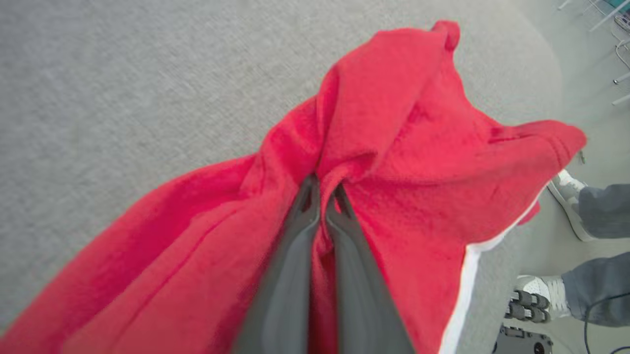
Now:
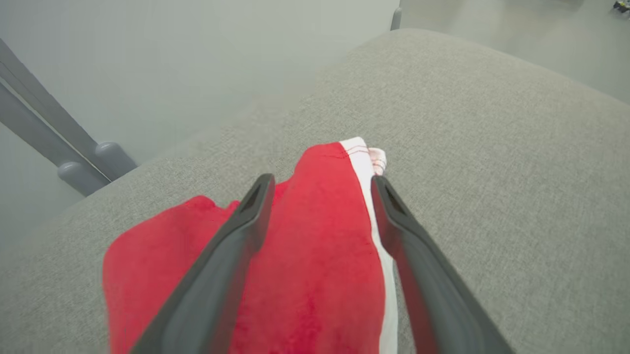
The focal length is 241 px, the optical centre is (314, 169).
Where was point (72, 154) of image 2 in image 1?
out of view
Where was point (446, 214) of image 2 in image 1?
[322, 17]
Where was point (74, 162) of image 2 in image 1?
out of view
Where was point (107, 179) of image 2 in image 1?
out of view
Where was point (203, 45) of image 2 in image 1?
out of view
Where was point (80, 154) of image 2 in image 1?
out of view
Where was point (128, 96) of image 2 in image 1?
out of view
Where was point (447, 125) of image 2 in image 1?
out of view
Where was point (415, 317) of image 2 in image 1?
on the gripper
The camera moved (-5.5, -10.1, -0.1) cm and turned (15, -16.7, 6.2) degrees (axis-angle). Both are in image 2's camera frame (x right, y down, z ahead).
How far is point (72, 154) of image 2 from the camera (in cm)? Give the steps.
Same point in image 1: out of view, so can't triangulate
Depth by eye: about 41.2 cm
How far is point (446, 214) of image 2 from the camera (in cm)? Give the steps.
Same point in image 1: (322, 17)
Lens distortion: small
With the camera's turn undone = (322, 17) rotated by (-15, 16.7, -6.2) degrees = (378, 87)
Disparity in y = 87 - 214 = -127 px
Pixels from centre = 87 - 169 = -82 px
Depth = (focal length * move down - pixels from centre * move ahead) / disparity = (241 * (-10.1) - (-82) * (-0.1)) / (-127) = (-2434.1 - 8.2) / (-127) = -2442.3 / (-127) = 19.2 cm
